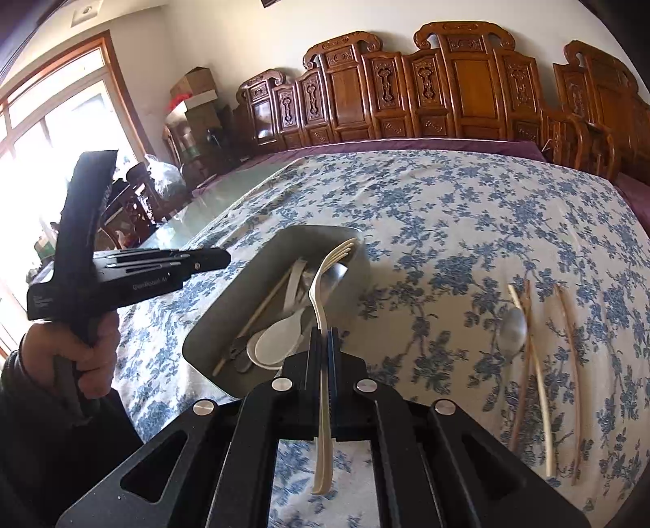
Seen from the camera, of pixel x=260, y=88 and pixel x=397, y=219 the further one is pixel x=260, y=88.
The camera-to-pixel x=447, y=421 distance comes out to 6 cm.
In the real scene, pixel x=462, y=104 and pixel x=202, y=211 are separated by 121 cm, point to point.
